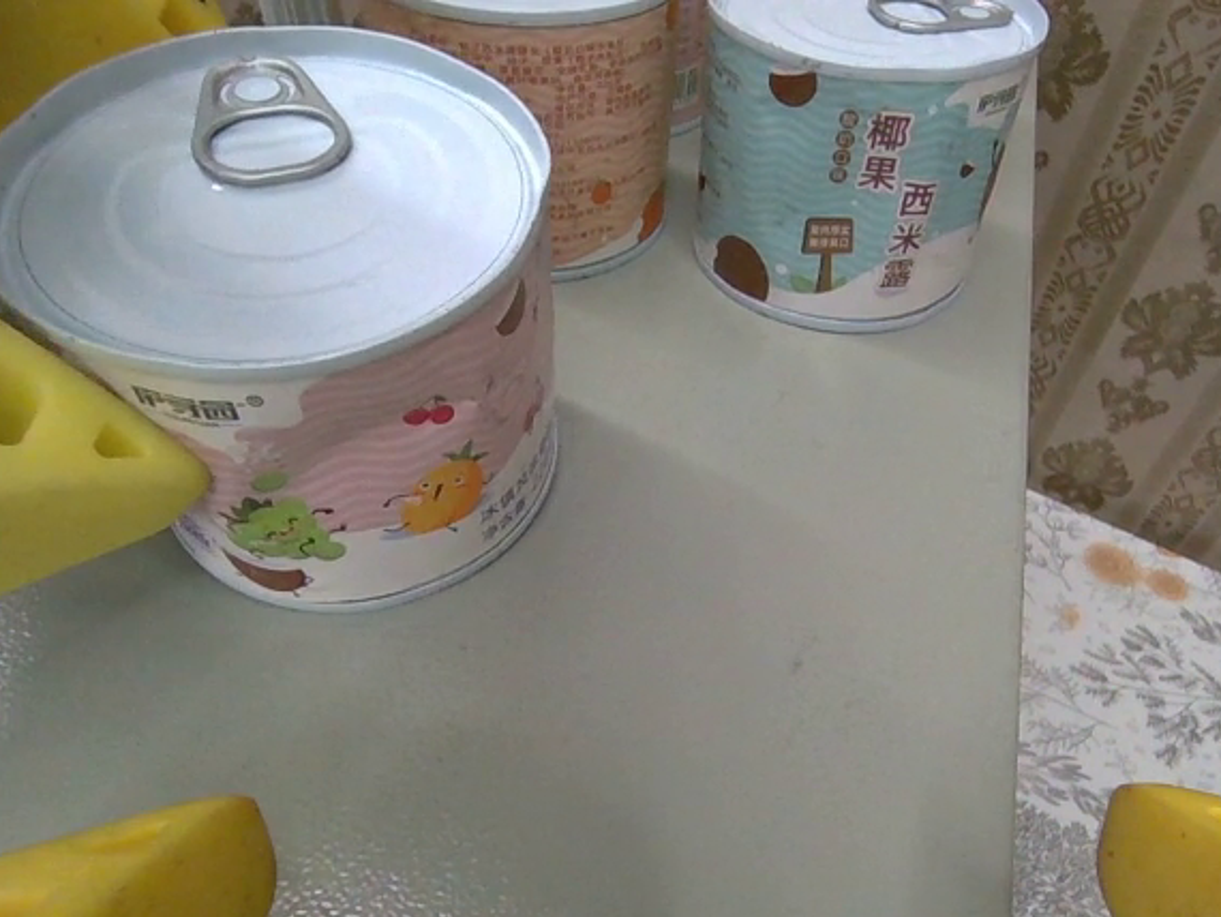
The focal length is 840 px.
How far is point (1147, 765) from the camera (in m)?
0.52
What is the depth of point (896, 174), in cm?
17.8
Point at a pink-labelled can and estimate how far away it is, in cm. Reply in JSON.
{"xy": [277, 230], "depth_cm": 11.1}
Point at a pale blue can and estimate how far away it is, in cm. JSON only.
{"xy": [857, 118], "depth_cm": 16.9}
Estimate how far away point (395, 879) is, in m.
0.12
